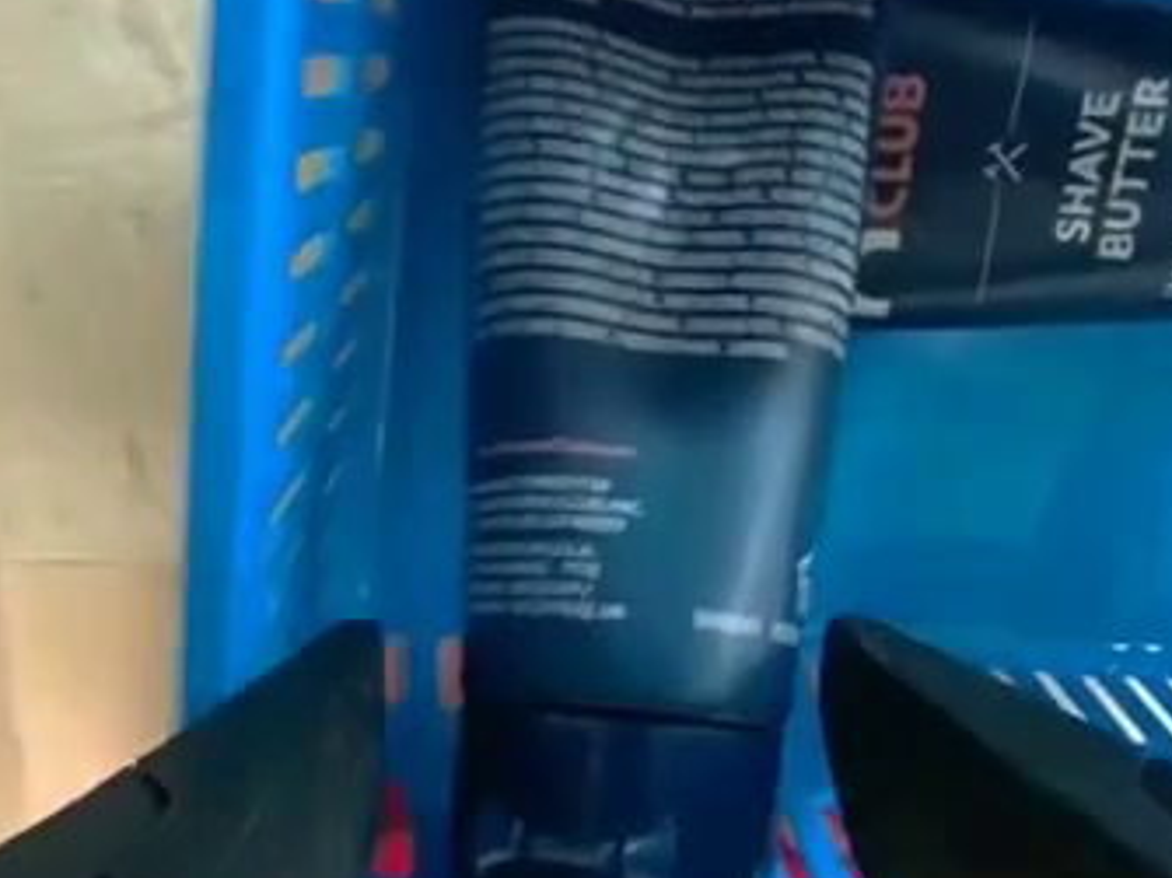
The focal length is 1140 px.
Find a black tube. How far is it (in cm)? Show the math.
Position in the image: (652, 390)
Endpoints: (468, 395), (827, 431)
Span in pixels = √((827 − 468)² + (431 − 395)²) = 361 px
True span ≈ 3.1 cm
Depth = focal length × true span / span in pixels = 1140 × 3.1 / 361 = 9.8 cm
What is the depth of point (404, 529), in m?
0.143
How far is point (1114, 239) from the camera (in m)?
0.119
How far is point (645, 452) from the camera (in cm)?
9.6
